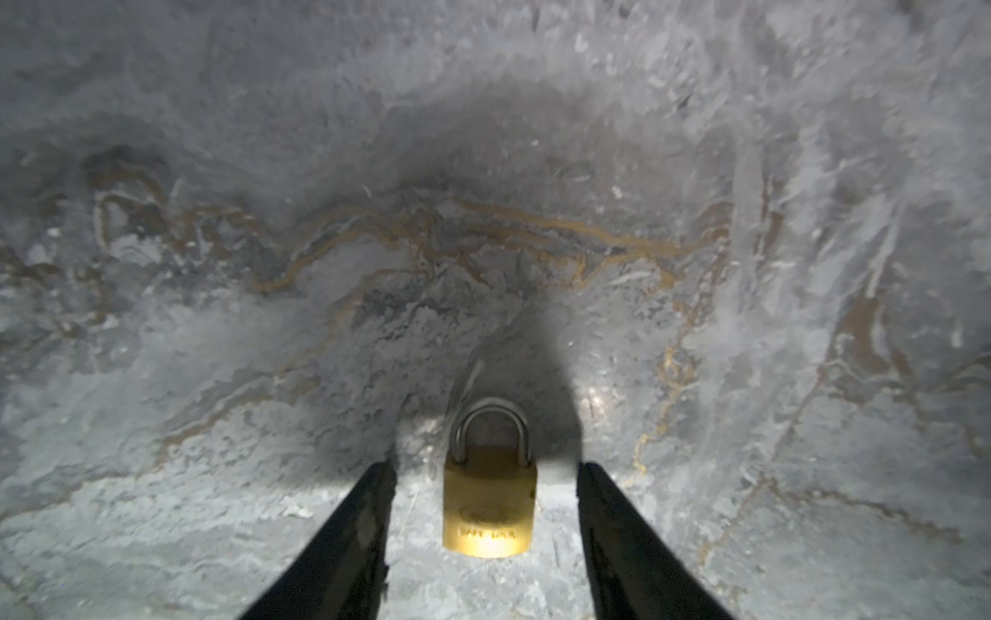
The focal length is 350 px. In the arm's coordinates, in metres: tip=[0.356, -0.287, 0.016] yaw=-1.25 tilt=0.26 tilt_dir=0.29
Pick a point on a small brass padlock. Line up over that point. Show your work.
Small brass padlock: pixel (489, 505)
Spot straight below the gripper: (484, 490)
Error right in the picture ≈ 0.002 m
Error up in the picture ≈ 0.002 m
Picture right, in the arm's axes = (cos(yaw), sin(yaw)) = (cos(-1.25), sin(-1.25)) = (0.315, -0.949)
Picture up, in the arm's axes = (-sin(yaw), cos(yaw)) = (0.949, 0.315)
Move = error right * picture right + error up * picture up = 0.002 * (0.315, -0.949) + 0.002 * (0.949, 0.315) = (0.003, -0.001) m
Target = tip + move = (0.356, -0.287) + (0.003, -0.001) = (0.359, -0.288) m
Length of the move = sqrt(0.003^2 + (-0.001)^2) = 0.003 m
Lined up to begin with (within 0.02 m)? 0.003 < 0.02, so yes
